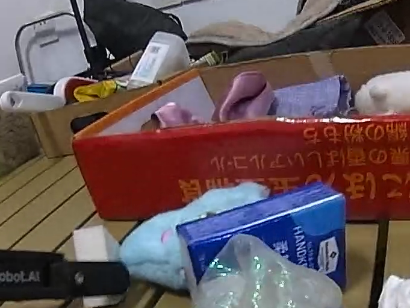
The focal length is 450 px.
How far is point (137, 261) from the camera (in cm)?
23.4
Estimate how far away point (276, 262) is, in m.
0.143
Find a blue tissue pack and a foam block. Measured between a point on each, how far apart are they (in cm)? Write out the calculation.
Blue tissue pack: at (275, 229), depth ~ 18.5 cm
Foam block: at (94, 244), depth ~ 23.3 cm
Offset across the image ~ 9.6 cm
Depth offset = 23.3 - 18.5 = 4.8 cm
Straight-line distance = sqrt(offset across the image**2 + depth offset**2) = sqrt(9.6**2 + 4.8**2) = 10.7 cm
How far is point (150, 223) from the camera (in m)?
0.242
